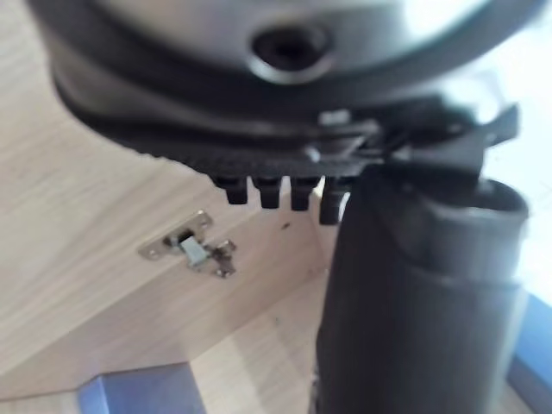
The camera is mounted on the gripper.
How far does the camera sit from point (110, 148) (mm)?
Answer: Somewhere near 122 millimeters.
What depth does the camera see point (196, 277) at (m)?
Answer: Close to 0.235 meters.
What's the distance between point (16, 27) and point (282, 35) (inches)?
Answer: It comes to 4.0 inches.
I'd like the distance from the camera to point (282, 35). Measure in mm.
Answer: It's 45 millimeters away.
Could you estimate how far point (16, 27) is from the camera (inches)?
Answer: Around 3.2 inches.
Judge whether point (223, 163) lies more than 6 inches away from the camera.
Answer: no
